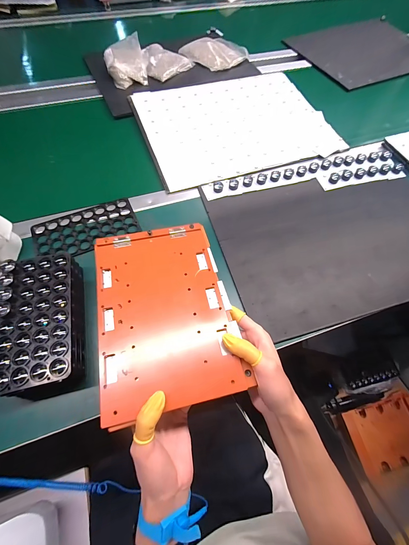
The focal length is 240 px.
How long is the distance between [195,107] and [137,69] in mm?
213

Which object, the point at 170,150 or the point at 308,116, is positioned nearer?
the point at 170,150

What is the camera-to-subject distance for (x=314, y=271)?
44.0cm

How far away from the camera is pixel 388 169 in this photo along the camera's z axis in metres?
0.574

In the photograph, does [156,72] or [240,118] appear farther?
[156,72]

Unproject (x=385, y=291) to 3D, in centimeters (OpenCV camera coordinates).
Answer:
(32.5, 3.4, 43.7)

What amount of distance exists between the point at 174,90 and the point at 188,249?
583mm

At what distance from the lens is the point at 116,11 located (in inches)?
38.51

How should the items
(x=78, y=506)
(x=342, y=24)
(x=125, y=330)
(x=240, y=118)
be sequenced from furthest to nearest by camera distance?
(x=342, y=24) → (x=240, y=118) → (x=78, y=506) → (x=125, y=330)

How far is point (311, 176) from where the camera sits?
0.563 meters

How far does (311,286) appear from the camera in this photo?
433mm

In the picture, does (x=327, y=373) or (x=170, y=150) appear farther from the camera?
(x=327, y=373)

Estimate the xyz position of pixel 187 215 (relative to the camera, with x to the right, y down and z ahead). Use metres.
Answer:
(-0.037, -0.119, 0.510)

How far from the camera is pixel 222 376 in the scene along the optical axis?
277mm

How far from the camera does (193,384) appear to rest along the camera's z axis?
0.901 ft

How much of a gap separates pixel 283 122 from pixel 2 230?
689mm

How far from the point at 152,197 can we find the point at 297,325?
15.35 inches

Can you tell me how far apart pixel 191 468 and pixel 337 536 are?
8.17 inches

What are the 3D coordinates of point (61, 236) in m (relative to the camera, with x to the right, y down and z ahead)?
(-0.278, -0.071, 0.472)

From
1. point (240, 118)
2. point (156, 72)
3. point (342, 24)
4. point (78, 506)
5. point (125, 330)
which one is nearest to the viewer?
point (125, 330)

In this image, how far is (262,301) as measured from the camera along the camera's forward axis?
17.23 inches

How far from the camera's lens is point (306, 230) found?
1.585 ft

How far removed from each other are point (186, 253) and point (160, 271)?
48 mm
